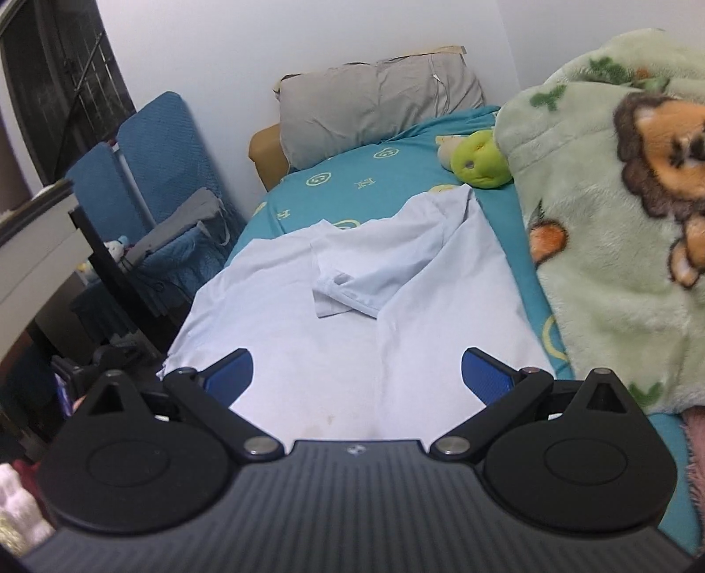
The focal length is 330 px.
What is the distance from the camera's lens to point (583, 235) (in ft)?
0.74

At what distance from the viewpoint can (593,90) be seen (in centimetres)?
20.9

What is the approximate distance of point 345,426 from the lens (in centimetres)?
24.3

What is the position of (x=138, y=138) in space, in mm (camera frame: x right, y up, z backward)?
(-906, 554, -1042)

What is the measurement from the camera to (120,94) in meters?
0.99

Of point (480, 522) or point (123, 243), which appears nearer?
point (480, 522)

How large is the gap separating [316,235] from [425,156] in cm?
39.4

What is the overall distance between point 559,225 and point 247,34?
1.23 m

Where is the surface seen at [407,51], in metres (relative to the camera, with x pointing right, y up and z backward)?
(0.181, 0.808, -0.993)

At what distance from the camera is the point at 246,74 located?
1009 mm

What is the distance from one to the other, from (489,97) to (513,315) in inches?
45.87

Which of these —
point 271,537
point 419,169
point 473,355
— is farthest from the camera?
point 419,169

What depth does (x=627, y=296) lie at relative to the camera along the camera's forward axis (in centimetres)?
18.1

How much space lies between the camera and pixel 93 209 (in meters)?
1.12

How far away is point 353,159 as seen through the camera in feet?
2.96

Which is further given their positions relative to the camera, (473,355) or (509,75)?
(509,75)

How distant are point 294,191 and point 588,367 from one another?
806 millimetres

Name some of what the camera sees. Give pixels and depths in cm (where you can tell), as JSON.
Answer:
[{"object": "teal bed sheet", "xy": [352, 176], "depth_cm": 78.1}, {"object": "green plush toy", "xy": [480, 158], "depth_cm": 51.4}, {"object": "lion-print blanket", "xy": [617, 220], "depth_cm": 19.2}, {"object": "grey pillow", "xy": [378, 106], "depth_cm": 90.7}, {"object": "white short-sleeved shirt", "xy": [352, 308], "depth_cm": 35.8}, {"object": "desk", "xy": [35, 246]}]
